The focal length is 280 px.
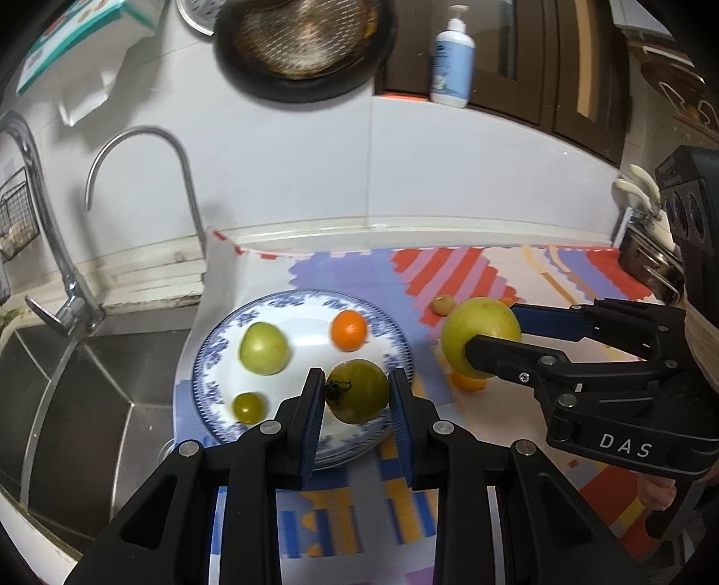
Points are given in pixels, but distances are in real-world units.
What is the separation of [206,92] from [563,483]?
0.457 m

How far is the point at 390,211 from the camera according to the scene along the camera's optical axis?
414 millimetres

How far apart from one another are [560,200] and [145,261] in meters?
0.809

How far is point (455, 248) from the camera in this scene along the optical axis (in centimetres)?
45.2

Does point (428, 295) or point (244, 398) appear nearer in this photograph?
point (244, 398)

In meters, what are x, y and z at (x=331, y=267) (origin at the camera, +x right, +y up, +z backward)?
(-0.037, 0.057, -0.404)

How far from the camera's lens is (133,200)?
30.6 centimetres

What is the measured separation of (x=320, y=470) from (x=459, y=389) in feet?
0.501

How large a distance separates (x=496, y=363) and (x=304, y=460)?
0.101 meters

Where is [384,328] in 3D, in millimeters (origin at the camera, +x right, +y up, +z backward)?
(30, -25, -300)

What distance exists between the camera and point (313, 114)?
0.300 meters

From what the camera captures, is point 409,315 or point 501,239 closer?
point 409,315

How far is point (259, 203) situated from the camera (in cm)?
36.8

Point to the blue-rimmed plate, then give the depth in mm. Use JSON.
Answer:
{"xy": [211, 360], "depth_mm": 256}

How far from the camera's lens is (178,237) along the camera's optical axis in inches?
14.49

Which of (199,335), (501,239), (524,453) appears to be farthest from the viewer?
(501,239)

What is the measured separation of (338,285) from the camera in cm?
37.6

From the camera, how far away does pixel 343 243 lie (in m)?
0.420

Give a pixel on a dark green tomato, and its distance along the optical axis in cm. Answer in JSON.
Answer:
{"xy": [360, 392], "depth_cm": 10.9}
